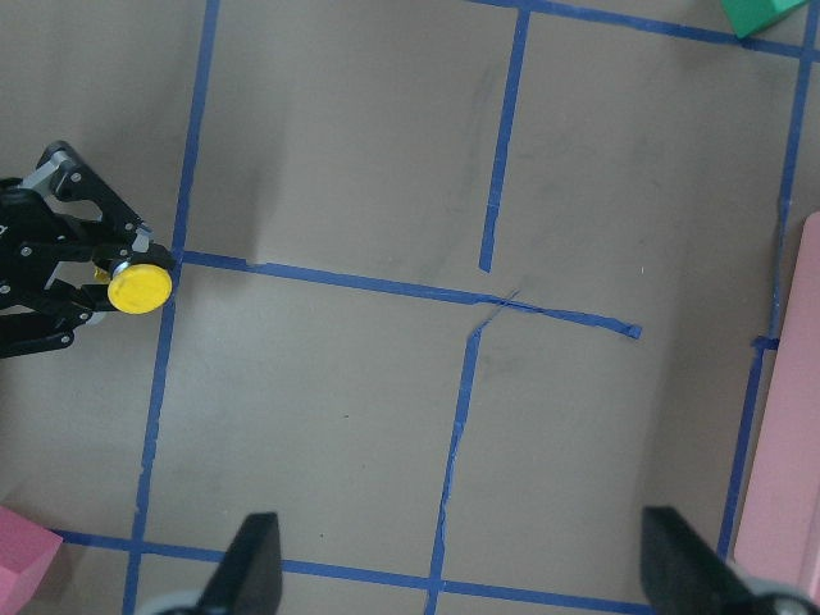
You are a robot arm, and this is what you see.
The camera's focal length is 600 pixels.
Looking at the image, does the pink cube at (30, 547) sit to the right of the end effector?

no

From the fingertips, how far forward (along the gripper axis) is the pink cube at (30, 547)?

267 mm ahead.

